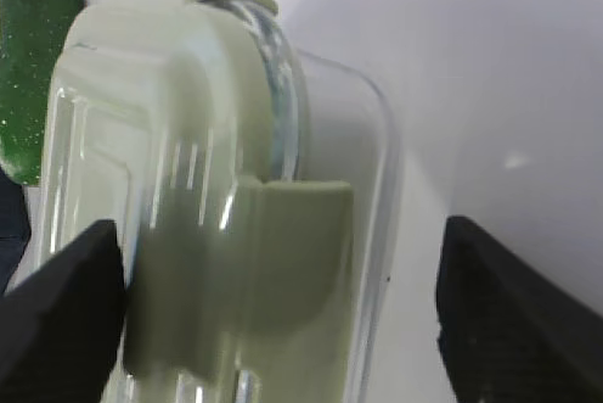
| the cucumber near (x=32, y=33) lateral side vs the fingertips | Left. |
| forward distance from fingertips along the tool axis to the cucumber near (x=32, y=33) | 192 millimeters. |
